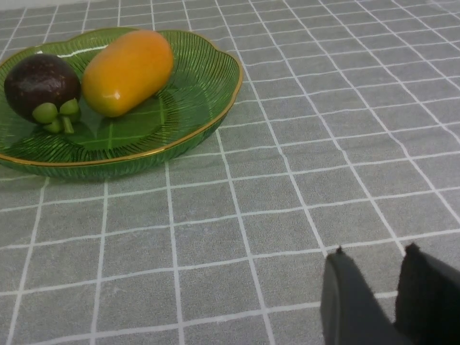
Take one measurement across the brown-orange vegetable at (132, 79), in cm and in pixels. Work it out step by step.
Real size ≈ 6.1 cm
Edge pixels: (108, 45), (146, 98)
Size in the image = sqrt((146 - 108)^2 + (98 - 45)^2) = 65 px
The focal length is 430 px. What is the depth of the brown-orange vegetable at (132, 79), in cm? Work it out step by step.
Depth = focal length * real size / size in the image = 430 * 6.1 / 65 = 40.4 cm
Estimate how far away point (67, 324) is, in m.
0.251
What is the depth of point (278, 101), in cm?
42.6
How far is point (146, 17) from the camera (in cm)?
62.1
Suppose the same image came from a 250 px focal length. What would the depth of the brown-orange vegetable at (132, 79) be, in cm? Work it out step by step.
Depth = focal length * real size / size in the image = 250 * 6.1 / 65 = 23.5 cm
